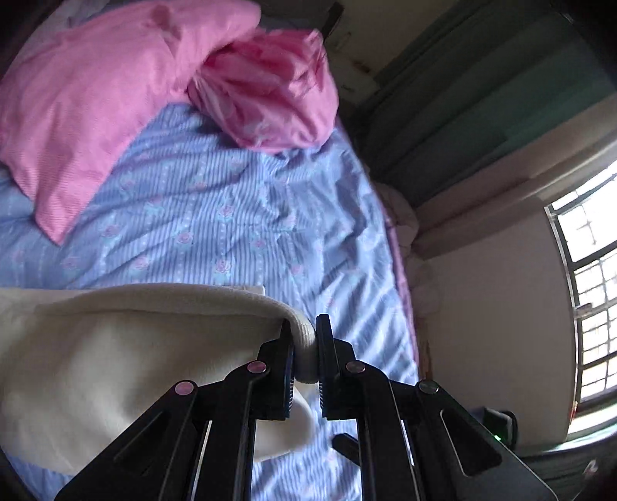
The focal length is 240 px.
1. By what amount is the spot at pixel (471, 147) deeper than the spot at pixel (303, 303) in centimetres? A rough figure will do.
Approx. 56 cm.
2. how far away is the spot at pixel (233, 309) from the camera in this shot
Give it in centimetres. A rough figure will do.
Approx. 11 cm.
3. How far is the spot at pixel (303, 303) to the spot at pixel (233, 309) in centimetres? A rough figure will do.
Approx. 22 cm.
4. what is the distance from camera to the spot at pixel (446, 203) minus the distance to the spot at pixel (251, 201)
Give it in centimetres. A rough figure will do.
Approx. 72 cm.
